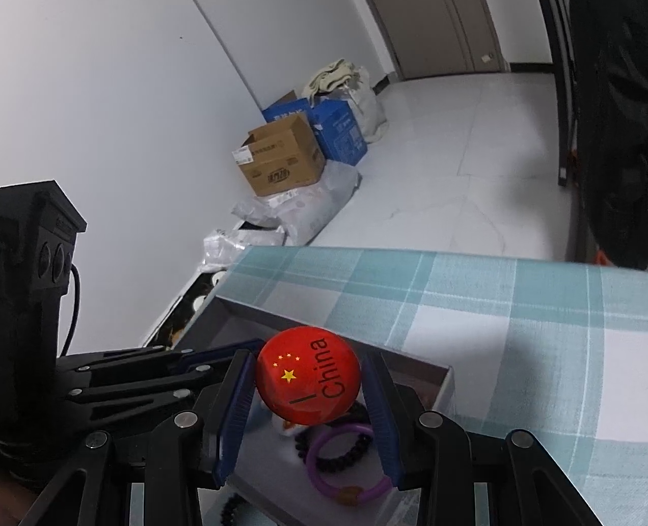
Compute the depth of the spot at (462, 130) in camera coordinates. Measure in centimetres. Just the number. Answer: 125.2
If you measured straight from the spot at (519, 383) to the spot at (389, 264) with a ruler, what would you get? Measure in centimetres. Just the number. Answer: 15.2
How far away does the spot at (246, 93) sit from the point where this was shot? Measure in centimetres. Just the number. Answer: 115.0
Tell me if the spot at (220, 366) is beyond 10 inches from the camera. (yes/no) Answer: No
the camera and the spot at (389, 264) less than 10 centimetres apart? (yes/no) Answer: No
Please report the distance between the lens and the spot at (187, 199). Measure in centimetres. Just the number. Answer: 102.6
